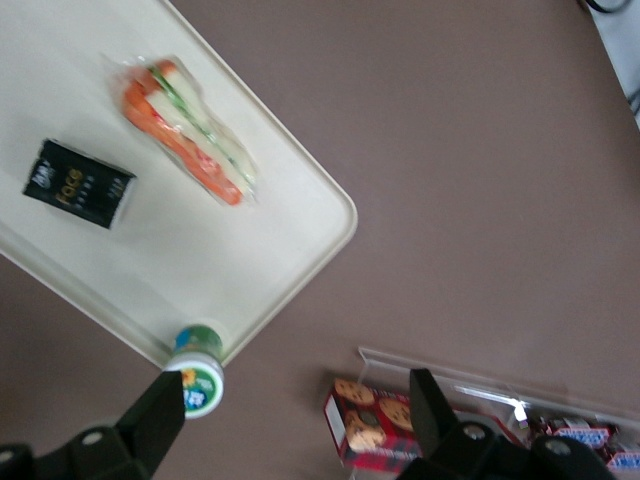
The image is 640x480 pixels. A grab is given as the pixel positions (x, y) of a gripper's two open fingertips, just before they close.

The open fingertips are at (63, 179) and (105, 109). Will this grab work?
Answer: No

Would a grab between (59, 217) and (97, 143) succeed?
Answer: Yes

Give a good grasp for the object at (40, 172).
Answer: [[71, 219], [102, 147]]

